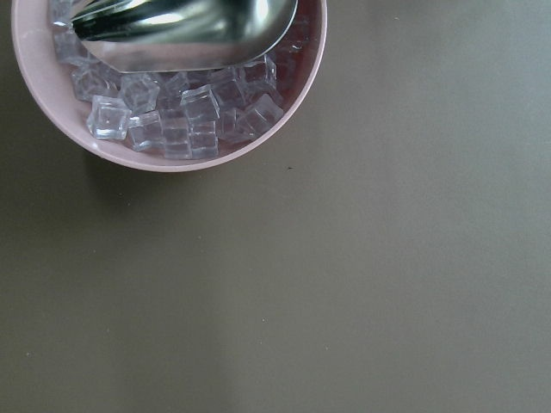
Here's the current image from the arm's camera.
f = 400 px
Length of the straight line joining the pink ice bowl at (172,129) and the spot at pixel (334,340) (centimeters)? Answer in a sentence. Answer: The actual distance between the pink ice bowl at (172,129) and the spot at pixel (334,340) is close to 22.0 cm.
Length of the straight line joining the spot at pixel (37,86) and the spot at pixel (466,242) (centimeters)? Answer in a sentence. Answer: The actual distance between the spot at pixel (37,86) and the spot at pixel (466,242) is close to 35.0 cm.
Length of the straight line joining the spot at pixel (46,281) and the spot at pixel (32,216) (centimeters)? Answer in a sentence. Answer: The actual distance between the spot at pixel (46,281) and the spot at pixel (32,216) is close to 5.7 cm.
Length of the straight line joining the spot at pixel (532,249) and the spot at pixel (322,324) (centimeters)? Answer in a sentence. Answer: The actual distance between the spot at pixel (532,249) and the spot at pixel (322,324) is close to 19.8 cm.
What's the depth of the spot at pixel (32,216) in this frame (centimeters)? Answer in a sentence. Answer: Measured from the camera, the spot at pixel (32,216) is 34.0 cm away.
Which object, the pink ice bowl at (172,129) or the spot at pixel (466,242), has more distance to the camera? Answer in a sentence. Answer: Ranking the pink ice bowl at (172,129) and the spot at pixel (466,242) by depth, the farther comes out as the spot at pixel (466,242).
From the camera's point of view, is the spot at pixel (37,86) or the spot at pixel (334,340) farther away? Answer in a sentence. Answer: Of the spot at pixel (334,340) and the spot at pixel (37,86), the more remote from the camera is the spot at pixel (334,340).
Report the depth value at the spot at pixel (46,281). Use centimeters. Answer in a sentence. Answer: In camera coordinates, the spot at pixel (46,281) has a depth of 33.8 cm.
